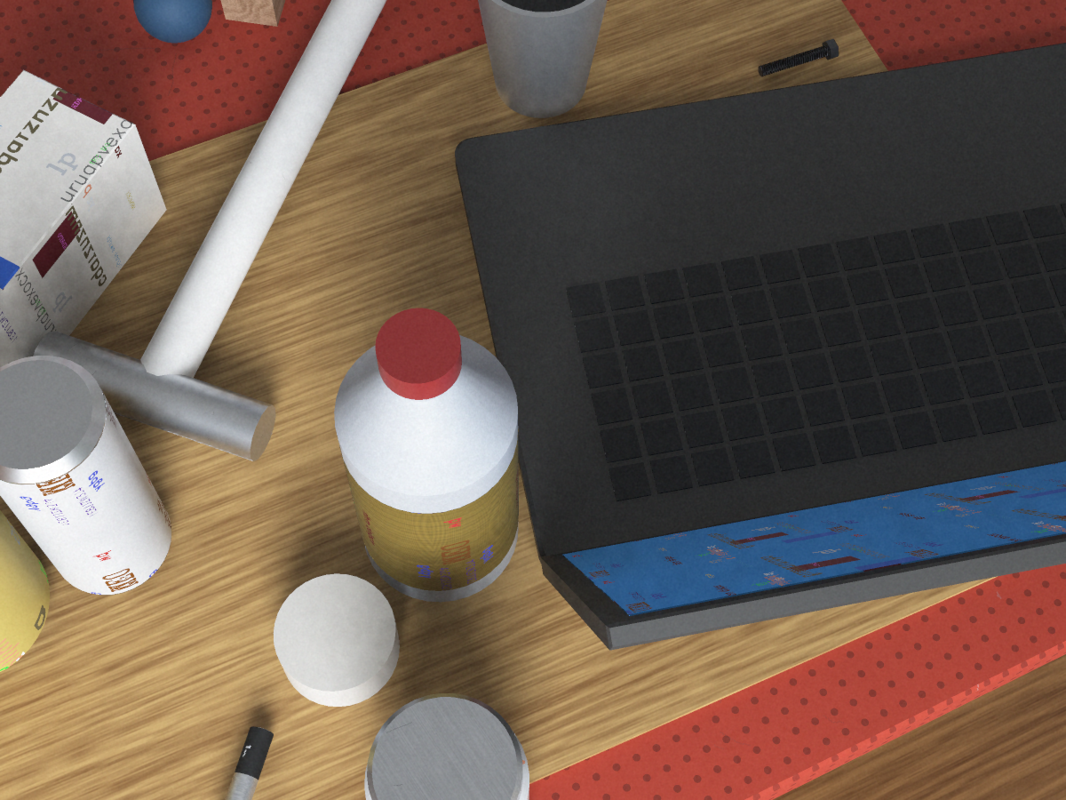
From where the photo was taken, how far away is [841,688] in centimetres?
69.1

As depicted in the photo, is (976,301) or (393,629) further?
(976,301)

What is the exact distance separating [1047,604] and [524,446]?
243 mm

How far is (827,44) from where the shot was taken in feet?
2.714

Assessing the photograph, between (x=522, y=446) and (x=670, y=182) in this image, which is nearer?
(x=522, y=446)

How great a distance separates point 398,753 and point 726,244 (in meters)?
0.313

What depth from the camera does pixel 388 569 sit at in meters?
0.685

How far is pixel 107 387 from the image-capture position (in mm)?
721

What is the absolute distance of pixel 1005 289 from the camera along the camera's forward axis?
0.760 m

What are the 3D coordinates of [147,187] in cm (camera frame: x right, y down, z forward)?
(-18.4, -10.2, 76.3)

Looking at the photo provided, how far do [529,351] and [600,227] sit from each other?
0.076 m

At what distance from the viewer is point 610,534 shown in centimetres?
70.5

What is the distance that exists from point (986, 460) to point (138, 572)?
1.246 ft

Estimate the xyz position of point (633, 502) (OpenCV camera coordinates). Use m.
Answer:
(0.045, 0.046, 0.712)

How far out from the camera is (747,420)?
2.392 feet

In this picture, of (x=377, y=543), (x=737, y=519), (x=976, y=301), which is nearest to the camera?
(x=377, y=543)

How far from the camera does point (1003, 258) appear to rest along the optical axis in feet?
2.517

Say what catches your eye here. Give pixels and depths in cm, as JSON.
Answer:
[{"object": "bolt", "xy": [801, 58], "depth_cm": 82.6}, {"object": "bottle", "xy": [431, 457], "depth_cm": 58.5}]
